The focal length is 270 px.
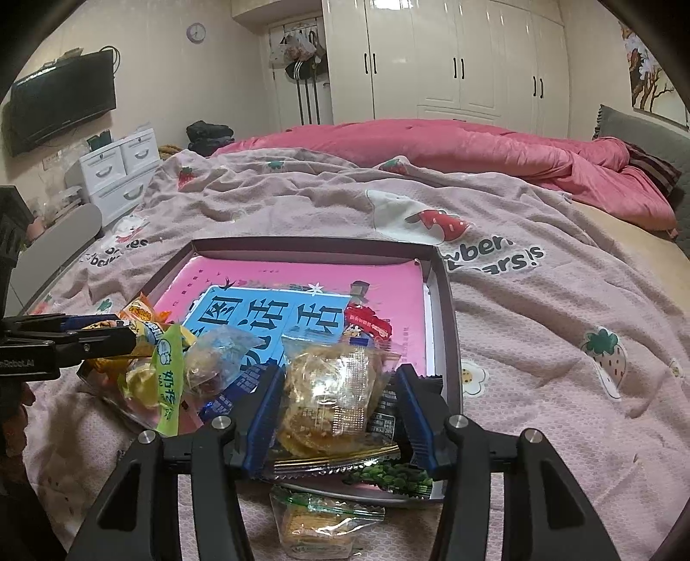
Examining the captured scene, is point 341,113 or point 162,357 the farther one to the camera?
point 341,113

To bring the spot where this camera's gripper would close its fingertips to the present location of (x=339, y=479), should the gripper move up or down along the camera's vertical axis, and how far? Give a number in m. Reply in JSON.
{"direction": "down", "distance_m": 0.054}

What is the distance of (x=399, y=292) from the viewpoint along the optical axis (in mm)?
239

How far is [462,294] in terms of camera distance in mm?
231

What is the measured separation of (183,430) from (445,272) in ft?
0.78

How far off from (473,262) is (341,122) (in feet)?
8.23

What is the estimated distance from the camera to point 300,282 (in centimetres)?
26.5

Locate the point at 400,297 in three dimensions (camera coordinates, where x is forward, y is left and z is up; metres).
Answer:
(0.234, -0.052, 0.004)

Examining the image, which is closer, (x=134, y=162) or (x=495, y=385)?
(x=495, y=385)

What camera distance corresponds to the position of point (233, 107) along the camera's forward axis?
201.4 centimetres

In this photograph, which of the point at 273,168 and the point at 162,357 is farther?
the point at 273,168

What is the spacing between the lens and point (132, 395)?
0.14m

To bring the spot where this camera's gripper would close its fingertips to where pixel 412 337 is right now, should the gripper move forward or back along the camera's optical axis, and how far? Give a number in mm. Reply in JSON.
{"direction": "forward", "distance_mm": 71}

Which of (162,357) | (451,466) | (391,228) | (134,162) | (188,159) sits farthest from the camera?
(134,162)

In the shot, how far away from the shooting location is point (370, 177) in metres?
0.46

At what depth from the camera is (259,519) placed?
0.11 meters

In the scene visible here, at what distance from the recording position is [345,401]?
0.343 feet

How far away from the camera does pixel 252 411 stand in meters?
0.08

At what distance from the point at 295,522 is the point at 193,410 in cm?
10.7

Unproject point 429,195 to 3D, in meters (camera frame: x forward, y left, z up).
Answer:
(0.368, -0.135, 0.164)

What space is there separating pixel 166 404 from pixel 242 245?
0.20m

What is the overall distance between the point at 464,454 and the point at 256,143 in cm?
99.8

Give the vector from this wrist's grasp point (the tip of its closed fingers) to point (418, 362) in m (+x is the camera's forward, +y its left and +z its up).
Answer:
(0.054, -0.054, -0.007)

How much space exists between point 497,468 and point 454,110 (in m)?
2.69

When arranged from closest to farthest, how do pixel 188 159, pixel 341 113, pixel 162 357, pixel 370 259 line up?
1. pixel 162 357
2. pixel 370 259
3. pixel 188 159
4. pixel 341 113

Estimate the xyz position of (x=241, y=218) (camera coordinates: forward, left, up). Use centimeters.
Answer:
(40.4, 16.8, 13.9)

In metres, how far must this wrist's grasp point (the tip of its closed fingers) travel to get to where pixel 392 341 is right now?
0.08
